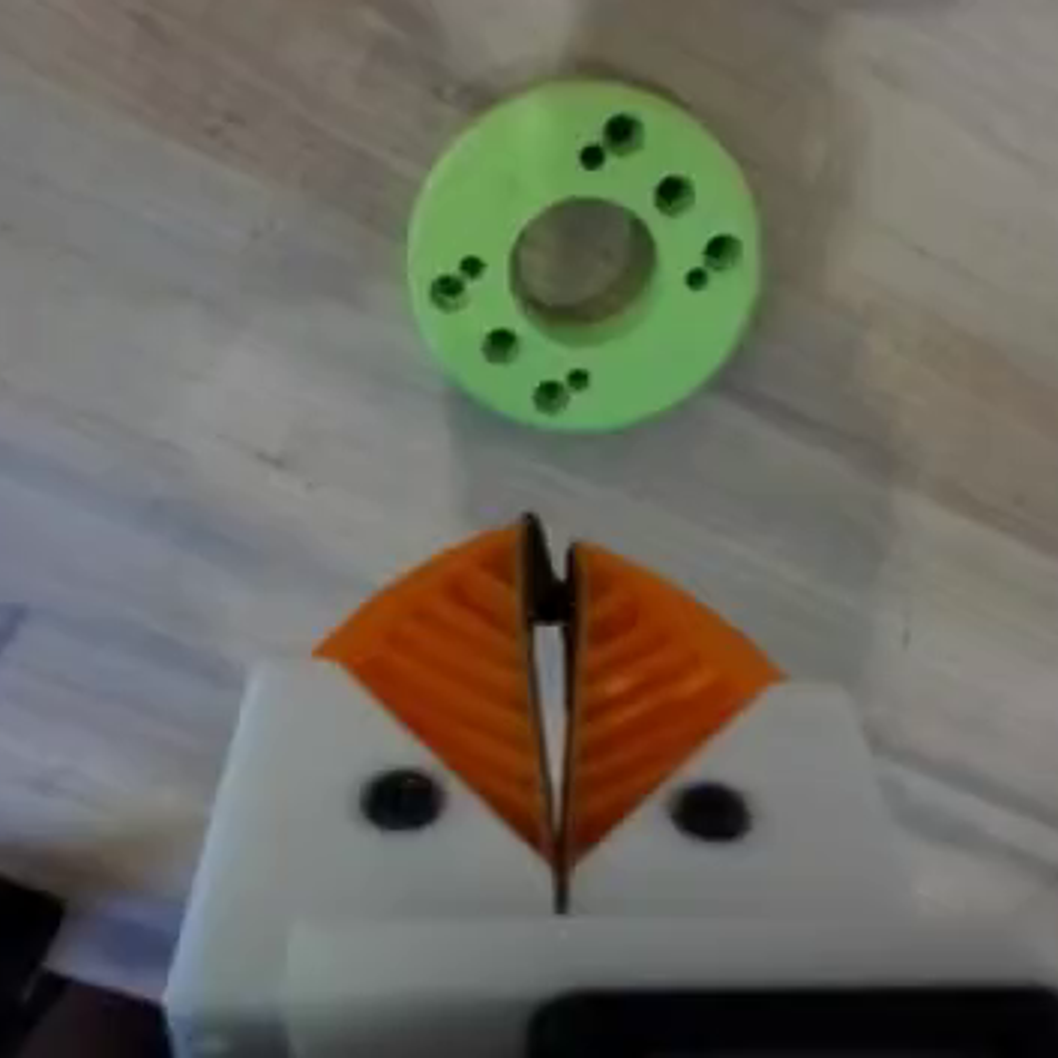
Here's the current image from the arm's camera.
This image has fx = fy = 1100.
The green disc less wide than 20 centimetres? Yes.
